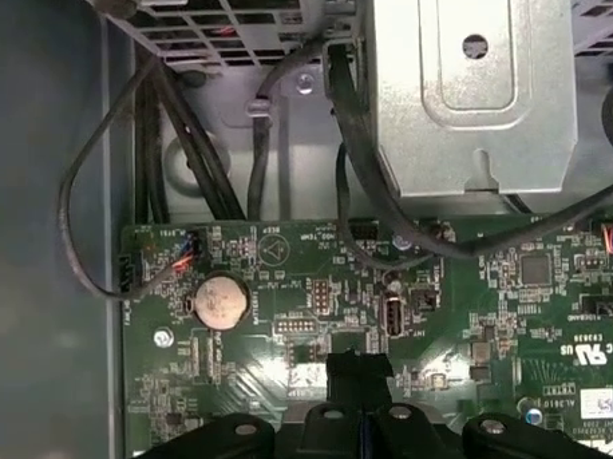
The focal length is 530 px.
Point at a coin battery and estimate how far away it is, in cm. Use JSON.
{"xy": [222, 301], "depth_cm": 20.2}
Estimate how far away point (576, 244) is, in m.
0.21
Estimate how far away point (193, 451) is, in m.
0.10
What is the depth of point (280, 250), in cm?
20.9
